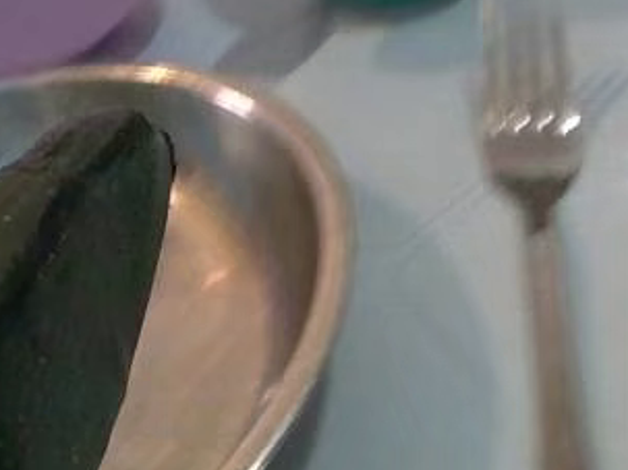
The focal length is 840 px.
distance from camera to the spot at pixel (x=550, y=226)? Maybe 18.8cm.
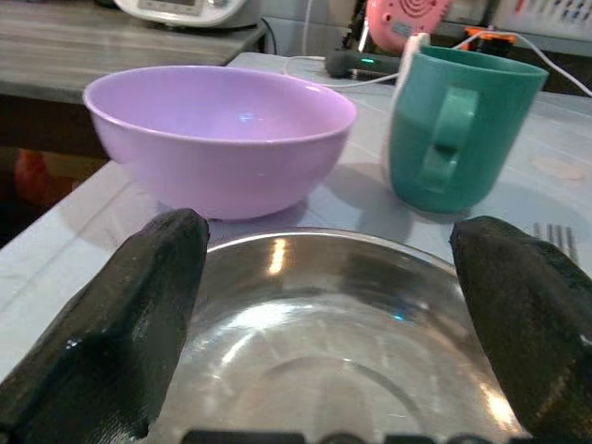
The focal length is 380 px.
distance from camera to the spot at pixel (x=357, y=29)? Maybe 65.0cm.
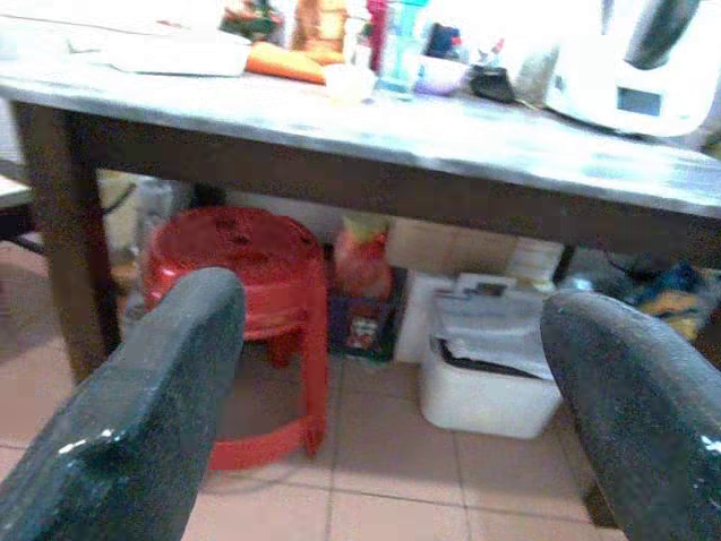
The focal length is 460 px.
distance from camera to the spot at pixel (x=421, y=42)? Maybe 80.7cm.
